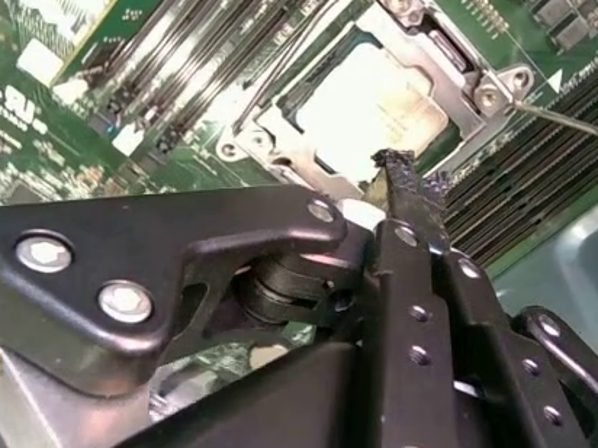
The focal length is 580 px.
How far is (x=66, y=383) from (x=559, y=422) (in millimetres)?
67

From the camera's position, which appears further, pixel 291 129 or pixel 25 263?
pixel 291 129

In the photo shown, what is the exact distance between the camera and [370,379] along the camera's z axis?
0.07 metres

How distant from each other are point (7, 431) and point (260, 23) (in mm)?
153

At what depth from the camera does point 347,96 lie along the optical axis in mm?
198

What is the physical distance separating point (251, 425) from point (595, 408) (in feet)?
0.22

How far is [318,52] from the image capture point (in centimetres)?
19.7

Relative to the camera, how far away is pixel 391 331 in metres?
0.08

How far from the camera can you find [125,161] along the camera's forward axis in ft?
0.74

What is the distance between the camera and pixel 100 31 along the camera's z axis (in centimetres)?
17.3

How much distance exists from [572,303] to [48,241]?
0.601 feet

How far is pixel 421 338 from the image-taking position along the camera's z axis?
8.5 cm

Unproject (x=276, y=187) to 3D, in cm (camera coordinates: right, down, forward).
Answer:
(-0.4, -0.7, 11.3)

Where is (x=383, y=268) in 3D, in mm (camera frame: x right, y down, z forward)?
(15, 8, 101)

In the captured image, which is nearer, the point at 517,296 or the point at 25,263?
the point at 25,263

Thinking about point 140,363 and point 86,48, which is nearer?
point 140,363

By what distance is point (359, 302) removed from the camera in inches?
4.03

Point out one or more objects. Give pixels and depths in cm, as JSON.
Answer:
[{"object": "cpu", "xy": [363, 108], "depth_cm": 20.0}, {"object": "cover", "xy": [439, 36], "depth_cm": 18.9}]
